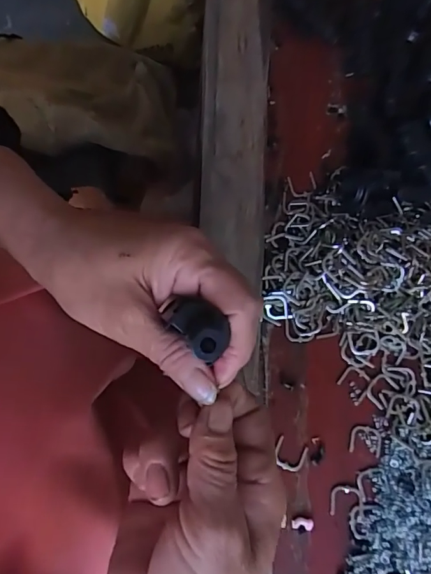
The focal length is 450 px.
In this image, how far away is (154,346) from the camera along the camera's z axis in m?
0.19

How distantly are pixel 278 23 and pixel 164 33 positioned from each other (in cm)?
80.3

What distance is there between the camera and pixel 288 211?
0.992 feet

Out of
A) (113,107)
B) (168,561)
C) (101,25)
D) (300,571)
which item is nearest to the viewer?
(168,561)

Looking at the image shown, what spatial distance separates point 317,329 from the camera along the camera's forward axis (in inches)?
11.48

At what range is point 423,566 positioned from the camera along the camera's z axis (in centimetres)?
27.5

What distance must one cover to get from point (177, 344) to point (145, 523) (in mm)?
81

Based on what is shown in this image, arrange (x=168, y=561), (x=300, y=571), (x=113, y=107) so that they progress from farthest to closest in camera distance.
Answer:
(x=113, y=107)
(x=300, y=571)
(x=168, y=561)

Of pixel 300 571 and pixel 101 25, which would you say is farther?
pixel 101 25

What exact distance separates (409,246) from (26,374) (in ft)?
0.82

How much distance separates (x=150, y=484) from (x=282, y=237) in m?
0.17

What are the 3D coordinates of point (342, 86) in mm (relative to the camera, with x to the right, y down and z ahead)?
(91, -145, 323)

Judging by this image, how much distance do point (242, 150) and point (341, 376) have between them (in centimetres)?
15.8

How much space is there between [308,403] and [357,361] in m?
0.04

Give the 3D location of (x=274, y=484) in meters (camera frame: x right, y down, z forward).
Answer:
(0.024, 0.082, 0.196)

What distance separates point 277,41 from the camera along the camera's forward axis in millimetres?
329

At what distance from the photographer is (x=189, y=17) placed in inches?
38.56

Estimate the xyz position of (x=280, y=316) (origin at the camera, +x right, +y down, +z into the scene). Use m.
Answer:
(0.041, 0.018, 0.293)

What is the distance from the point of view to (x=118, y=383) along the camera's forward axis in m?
0.40

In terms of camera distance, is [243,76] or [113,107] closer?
[243,76]

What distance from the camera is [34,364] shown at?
28.1cm

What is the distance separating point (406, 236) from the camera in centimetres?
29.2
